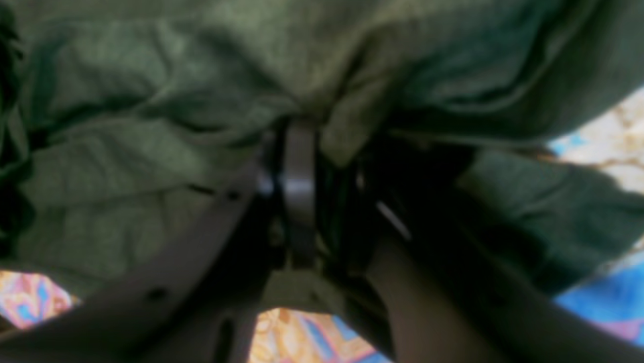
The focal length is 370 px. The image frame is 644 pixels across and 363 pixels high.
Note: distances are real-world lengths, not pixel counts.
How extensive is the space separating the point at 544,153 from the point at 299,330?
13.3 cm

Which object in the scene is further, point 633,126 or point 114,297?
point 633,126

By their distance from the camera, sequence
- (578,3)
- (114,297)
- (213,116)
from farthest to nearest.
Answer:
(213,116), (578,3), (114,297)

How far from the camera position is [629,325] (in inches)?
4.84

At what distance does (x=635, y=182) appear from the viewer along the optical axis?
11.4cm

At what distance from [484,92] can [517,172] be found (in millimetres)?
26

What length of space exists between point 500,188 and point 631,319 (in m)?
0.066

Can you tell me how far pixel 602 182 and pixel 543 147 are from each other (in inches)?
0.77

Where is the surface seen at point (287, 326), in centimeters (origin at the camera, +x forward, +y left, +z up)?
(18.4, 1.7, -7.1)

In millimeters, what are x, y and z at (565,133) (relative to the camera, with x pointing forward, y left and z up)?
(110, -74, 15)

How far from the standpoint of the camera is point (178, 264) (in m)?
0.064

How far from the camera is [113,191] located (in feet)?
0.597

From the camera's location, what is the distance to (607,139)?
11.1cm

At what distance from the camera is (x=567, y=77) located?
10.5cm

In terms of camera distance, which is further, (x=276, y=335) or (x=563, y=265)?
(x=276, y=335)

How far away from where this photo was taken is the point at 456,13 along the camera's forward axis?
10.4 cm

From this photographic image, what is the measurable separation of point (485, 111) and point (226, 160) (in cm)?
10.2

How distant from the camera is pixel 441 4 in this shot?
0.344ft

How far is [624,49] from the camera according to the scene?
0.100 meters

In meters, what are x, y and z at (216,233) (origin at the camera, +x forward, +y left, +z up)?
(0.072, 0.020, -0.010)

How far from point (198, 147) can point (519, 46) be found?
0.413 ft

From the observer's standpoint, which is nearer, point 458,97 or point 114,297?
point 114,297

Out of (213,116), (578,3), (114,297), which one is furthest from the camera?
(213,116)
